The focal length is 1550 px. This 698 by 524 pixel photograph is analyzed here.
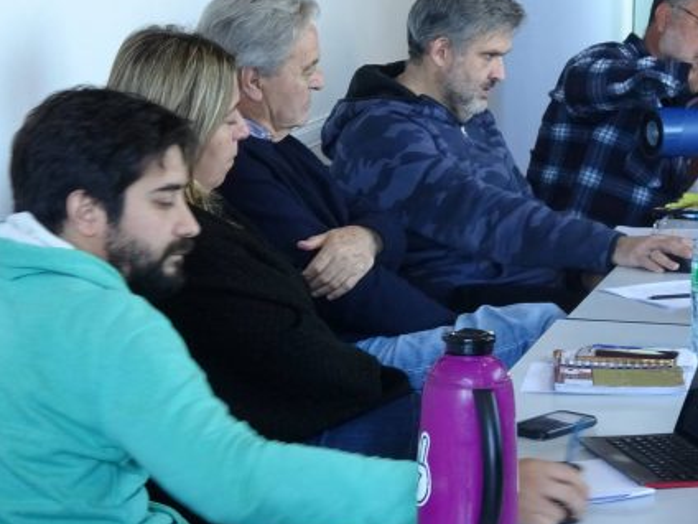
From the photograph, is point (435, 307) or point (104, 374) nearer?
point (104, 374)

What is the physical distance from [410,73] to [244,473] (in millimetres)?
2108

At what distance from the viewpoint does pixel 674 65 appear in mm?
3951

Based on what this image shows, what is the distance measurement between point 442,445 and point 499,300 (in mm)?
2004

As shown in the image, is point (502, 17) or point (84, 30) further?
point (502, 17)

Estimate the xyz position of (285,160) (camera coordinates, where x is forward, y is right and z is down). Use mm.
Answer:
(2859, -117, -186)

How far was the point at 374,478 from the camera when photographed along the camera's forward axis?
1.62 m

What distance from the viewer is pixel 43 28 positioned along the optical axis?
2750 mm

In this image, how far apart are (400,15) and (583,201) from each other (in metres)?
0.99

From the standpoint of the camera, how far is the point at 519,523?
5.37ft

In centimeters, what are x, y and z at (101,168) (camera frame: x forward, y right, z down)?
(176, -28, -11)

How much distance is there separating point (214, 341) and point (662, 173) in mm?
2079

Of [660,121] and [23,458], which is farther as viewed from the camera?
[660,121]

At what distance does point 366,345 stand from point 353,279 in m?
0.13

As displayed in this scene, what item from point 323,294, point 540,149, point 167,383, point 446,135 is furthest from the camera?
point 540,149

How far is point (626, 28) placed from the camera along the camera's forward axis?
8.10 meters

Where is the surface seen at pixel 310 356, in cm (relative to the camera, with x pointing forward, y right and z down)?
(234, -6, 14)

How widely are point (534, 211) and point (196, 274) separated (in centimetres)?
123

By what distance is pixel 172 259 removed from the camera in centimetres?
186

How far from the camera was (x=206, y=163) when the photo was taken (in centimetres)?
242

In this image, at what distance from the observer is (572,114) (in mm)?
4089

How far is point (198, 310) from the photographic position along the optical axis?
7.36 feet

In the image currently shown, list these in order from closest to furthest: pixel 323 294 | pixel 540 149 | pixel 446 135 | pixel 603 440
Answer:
pixel 603 440, pixel 323 294, pixel 446 135, pixel 540 149
